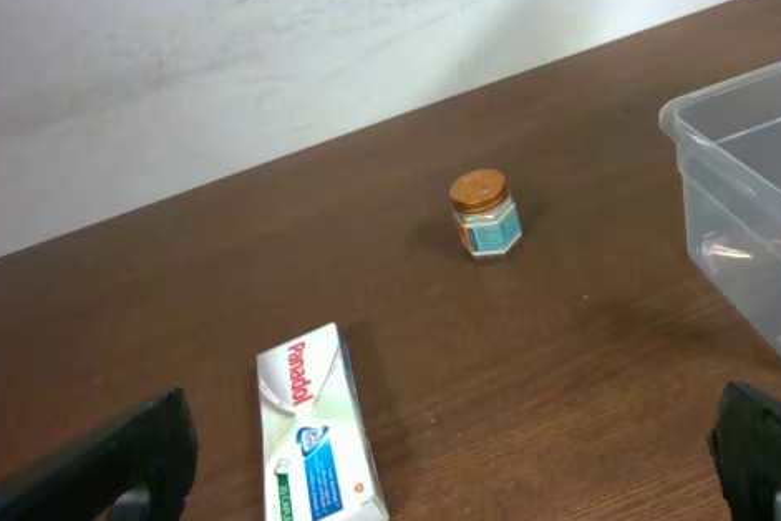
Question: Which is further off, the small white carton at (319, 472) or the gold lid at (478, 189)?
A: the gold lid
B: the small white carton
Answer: A

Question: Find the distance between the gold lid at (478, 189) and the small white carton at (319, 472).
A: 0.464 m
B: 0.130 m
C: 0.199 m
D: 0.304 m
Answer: C

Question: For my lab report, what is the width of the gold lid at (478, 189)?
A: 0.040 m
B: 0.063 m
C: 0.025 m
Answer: A

